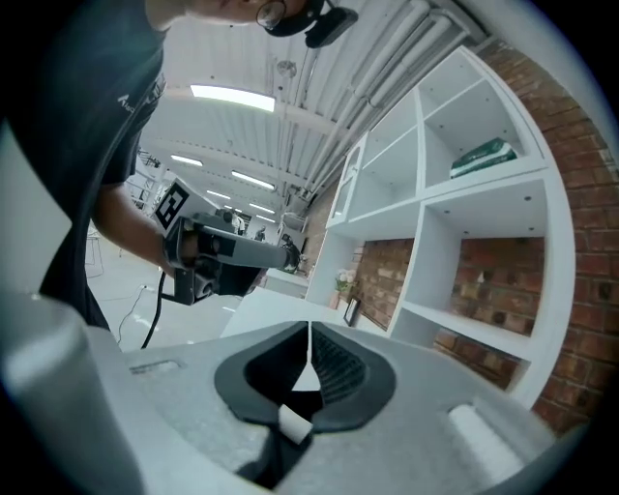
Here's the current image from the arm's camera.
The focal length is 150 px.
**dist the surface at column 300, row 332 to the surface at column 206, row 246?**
150 mm.

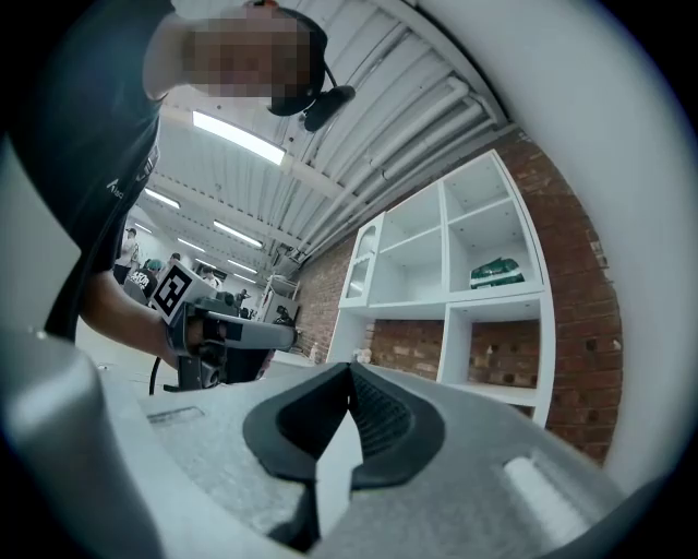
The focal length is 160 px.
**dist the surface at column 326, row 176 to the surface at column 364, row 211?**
740 mm.

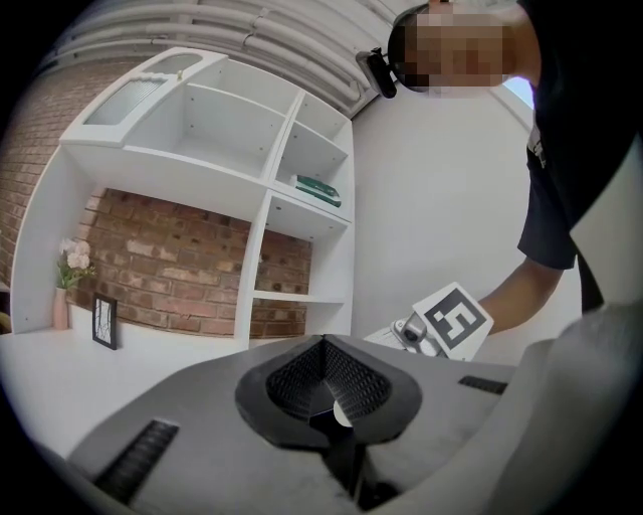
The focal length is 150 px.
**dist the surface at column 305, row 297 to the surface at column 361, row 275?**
561 mm.

